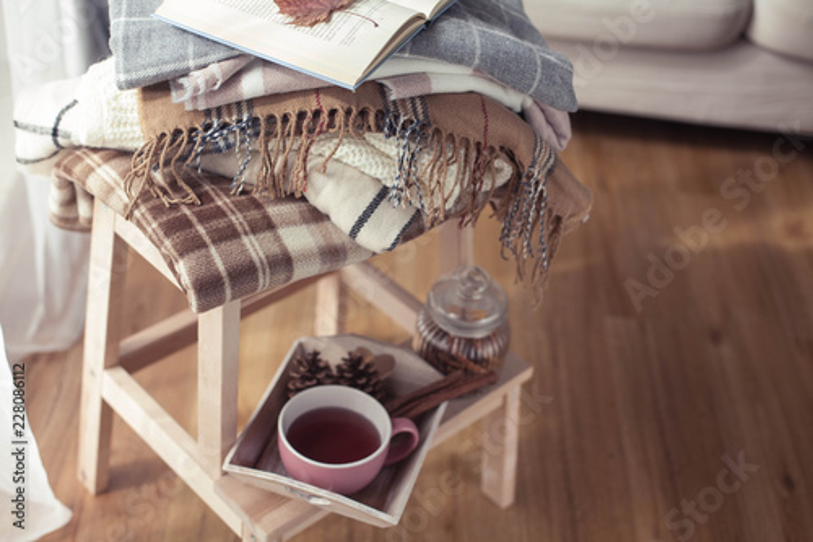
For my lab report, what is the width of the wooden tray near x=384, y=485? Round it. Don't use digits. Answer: Twenty-three centimetres.
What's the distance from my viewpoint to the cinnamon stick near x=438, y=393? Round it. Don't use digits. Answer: One hundred thirty-four centimetres.
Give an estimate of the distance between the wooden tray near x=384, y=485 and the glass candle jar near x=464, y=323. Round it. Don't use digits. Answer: Twenty-one centimetres.
